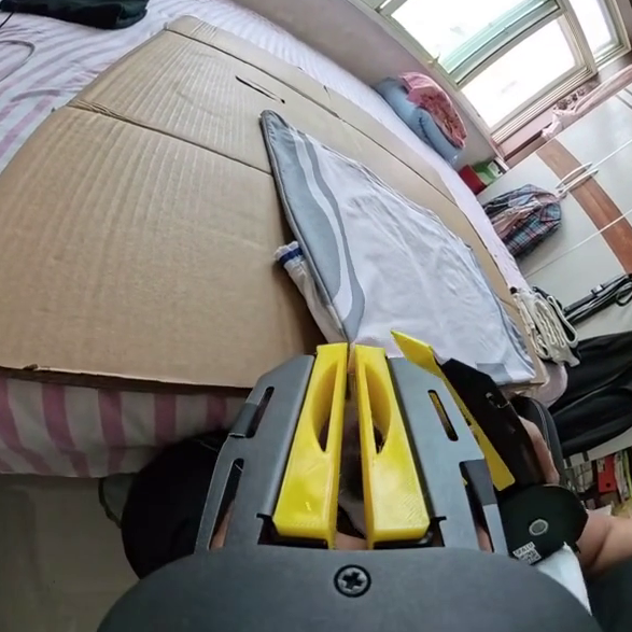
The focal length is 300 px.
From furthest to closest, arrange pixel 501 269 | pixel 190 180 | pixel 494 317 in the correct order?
pixel 501 269 → pixel 494 317 → pixel 190 180

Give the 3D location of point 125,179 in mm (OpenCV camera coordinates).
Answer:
(-176, -129, 237)

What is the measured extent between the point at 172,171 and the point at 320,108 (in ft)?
2.260

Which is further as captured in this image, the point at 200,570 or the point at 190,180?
the point at 190,180

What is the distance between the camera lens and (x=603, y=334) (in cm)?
178.5

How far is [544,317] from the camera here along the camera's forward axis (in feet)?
3.497

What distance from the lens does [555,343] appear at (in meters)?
0.999

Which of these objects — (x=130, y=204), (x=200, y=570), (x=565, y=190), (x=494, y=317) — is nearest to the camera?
(x=200, y=570)

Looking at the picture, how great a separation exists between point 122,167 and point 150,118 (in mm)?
119

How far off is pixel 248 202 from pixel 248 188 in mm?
27

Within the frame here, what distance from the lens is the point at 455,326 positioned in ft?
1.725

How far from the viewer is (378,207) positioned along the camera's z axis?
56.1 cm

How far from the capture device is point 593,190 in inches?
76.12

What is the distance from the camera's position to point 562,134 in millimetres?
2190

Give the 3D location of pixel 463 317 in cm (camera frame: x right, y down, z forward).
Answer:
(30.3, -0.3, 57.8)

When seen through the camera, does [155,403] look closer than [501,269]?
Yes

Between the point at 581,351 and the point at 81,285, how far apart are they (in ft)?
9.064

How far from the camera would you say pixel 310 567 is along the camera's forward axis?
4.5cm

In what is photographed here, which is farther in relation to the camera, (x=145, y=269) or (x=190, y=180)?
(x=190, y=180)

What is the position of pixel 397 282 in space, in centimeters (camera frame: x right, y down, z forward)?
(12.4, -5.2, 44.9)

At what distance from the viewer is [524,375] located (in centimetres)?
65.6

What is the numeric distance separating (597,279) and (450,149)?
5.481 feet

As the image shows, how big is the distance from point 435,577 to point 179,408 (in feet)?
0.708
